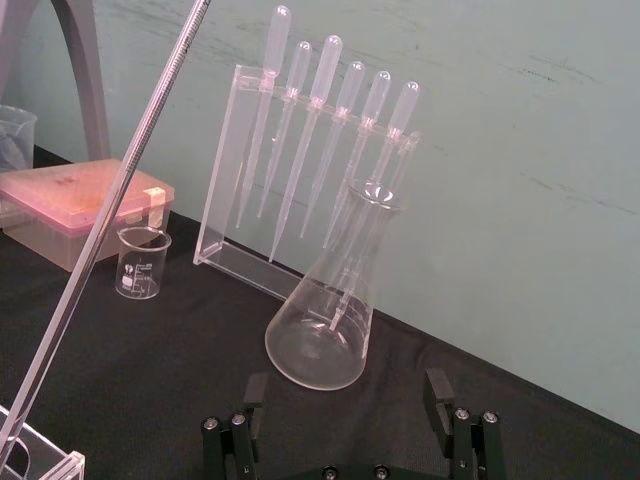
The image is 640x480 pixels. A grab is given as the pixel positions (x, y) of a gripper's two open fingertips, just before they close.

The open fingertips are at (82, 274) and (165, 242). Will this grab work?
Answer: Yes

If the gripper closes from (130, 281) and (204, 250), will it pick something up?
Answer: No

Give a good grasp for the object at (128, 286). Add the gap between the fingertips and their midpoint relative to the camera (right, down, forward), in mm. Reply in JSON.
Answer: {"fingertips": [[100, 262], [179, 269]], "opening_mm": 61, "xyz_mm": [-154, 17, 331]}

